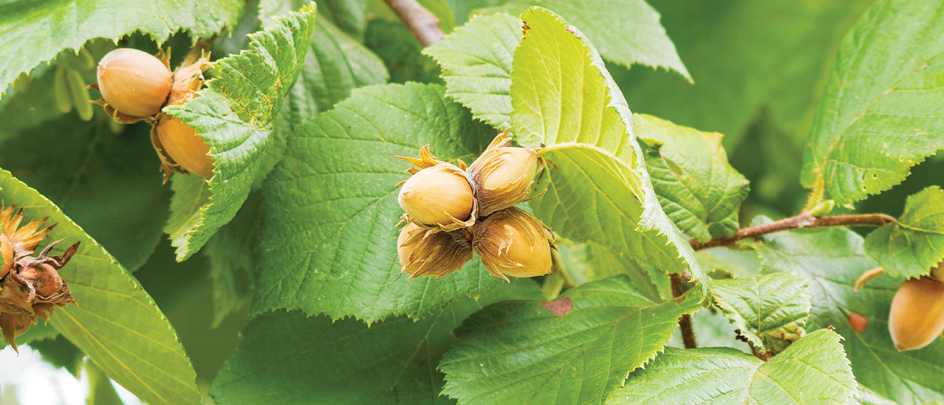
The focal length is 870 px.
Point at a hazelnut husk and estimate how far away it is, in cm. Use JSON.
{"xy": [502, 175], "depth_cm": 20.9}
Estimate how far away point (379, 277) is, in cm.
25.4
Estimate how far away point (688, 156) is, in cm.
29.6
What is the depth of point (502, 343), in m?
0.258
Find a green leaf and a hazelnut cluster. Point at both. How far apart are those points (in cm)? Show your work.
Green leaf: pixel (590, 149), depth ≈ 22.6 cm
Hazelnut cluster: pixel (472, 214), depth ≈ 20.9 cm
Difference across the image ≈ 3.5 cm
Depth difference = 22.6 − 20.9 = 1.7 cm
Total distance = √(difference across the image² + depth difference²) = √(3.5² + 1.7²) = 3.9 cm
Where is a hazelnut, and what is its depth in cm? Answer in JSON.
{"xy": [512, 244], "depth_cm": 21.1}
